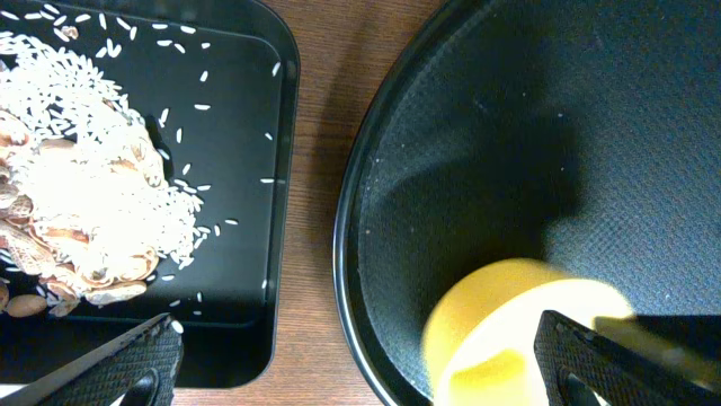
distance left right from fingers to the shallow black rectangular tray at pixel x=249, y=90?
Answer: Maybe 5.7cm to the left.
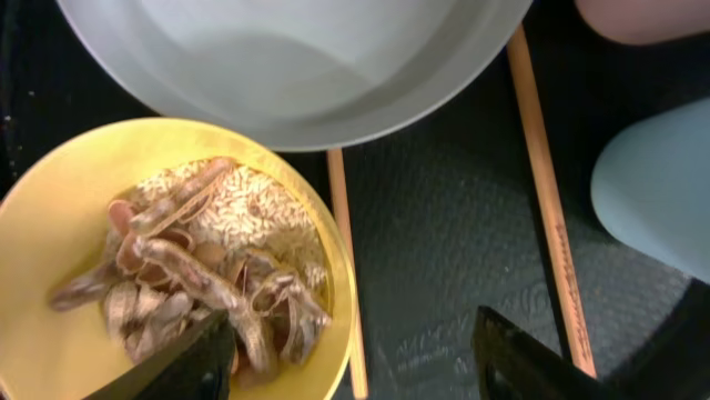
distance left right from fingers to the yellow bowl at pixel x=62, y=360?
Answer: Maybe 10.7cm to the left.
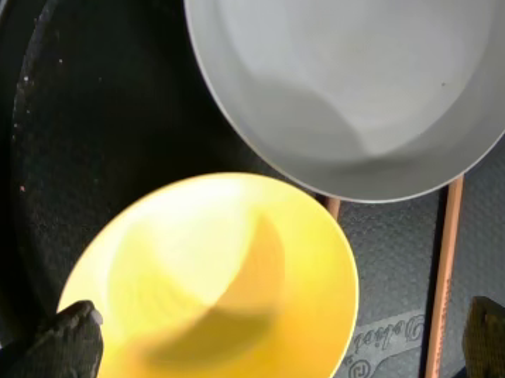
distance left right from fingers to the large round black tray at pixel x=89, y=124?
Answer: Maybe 8.2cm to the left.
